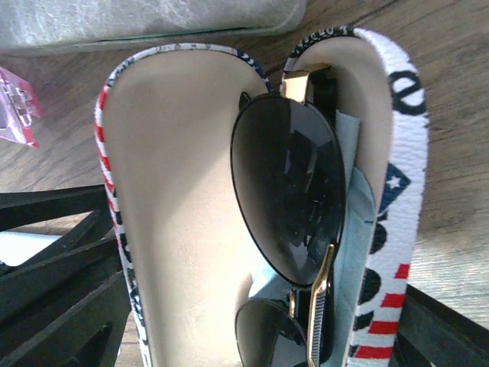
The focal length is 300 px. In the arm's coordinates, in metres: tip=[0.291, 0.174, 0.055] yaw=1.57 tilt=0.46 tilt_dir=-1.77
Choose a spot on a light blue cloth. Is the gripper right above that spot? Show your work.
Light blue cloth: pixel (359, 230)
Going straight down, the gripper lands at: (263, 268)
Gap right in the image ≈ 0.030 m
Gap up in the image ≈ 0.029 m
Image right, in the arm's axes = (cos(yaw), sin(yaw)) = (cos(1.57), sin(1.57)) = (0.001, 1.000)
Image up, in the arm's axes = (-sin(yaw), cos(yaw)) = (-1.000, 0.001)
Move = gap right · image right + gap up · image up = 0.030 · (0.001, 1.000) + 0.029 · (-1.000, 0.001) = (-0.029, 0.030) m
Goal = tip + move = (0.291, 0.174) + (-0.029, 0.030) = (0.262, 0.204) m
Distance to move = √((-0.029)² + 0.030²) = 0.042 m
Lined up (within 0.02 m)? 0.042 ≥ 0.02, so no
